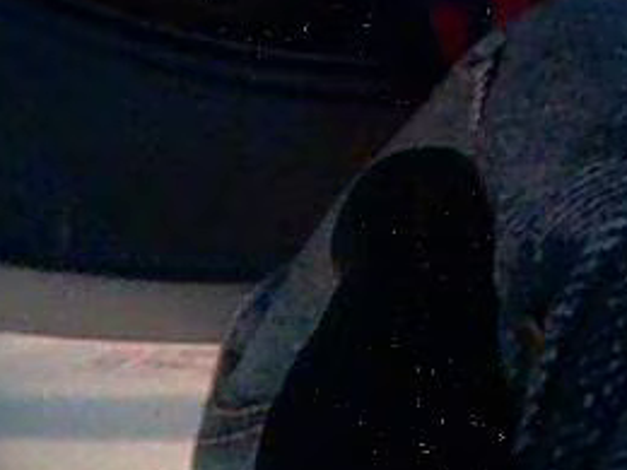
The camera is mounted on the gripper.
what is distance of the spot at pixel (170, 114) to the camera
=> 240 mm
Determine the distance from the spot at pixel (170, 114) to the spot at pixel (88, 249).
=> 49 mm
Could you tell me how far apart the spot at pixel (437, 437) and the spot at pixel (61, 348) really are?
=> 175 mm
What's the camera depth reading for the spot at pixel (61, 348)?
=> 224 mm
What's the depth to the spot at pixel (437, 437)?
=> 61 mm
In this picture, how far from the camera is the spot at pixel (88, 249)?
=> 204 mm
